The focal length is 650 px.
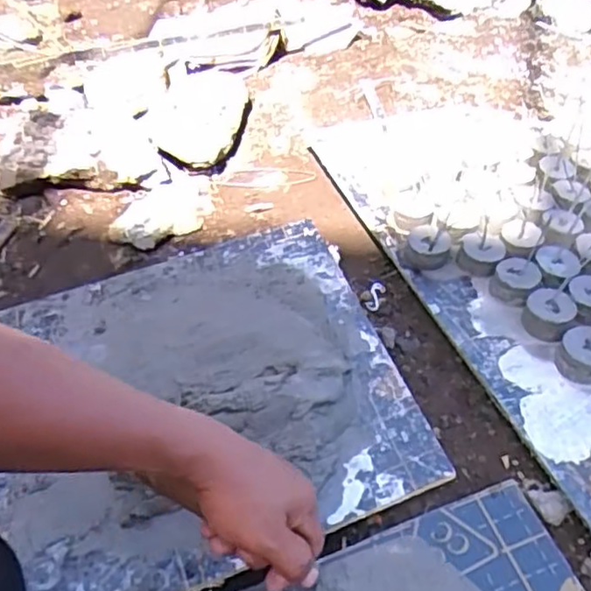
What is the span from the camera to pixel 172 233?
3.183 ft

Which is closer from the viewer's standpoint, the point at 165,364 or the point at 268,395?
the point at 268,395

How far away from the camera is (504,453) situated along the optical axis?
66.1 cm

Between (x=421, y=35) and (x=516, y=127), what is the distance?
0.491 metres

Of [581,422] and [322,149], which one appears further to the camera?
[322,149]

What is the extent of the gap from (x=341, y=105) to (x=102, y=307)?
55.7 cm

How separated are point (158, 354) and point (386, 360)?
0.887 ft

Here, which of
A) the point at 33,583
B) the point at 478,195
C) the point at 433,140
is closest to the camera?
the point at 33,583

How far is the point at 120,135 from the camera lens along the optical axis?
1.047 m

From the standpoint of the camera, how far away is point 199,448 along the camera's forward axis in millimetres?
461

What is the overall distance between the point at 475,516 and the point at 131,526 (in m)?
0.322

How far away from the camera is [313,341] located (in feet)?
2.521

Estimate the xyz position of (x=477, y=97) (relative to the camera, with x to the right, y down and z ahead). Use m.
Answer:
(0.337, -0.366, 1.159)

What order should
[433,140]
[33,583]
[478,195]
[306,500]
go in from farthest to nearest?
[433,140], [478,195], [33,583], [306,500]

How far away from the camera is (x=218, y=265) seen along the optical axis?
890 mm

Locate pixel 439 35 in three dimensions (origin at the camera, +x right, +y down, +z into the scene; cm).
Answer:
(32.8, -59.1, 141.5)

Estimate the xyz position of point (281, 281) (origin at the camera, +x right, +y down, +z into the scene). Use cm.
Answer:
(-1.7, -2.0, 85.2)

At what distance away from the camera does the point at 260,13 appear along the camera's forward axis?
126.8 centimetres

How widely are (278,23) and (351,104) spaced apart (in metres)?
0.269

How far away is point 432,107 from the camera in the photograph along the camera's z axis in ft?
3.738

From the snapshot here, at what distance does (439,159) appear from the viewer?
944 mm

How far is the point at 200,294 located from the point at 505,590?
483 mm
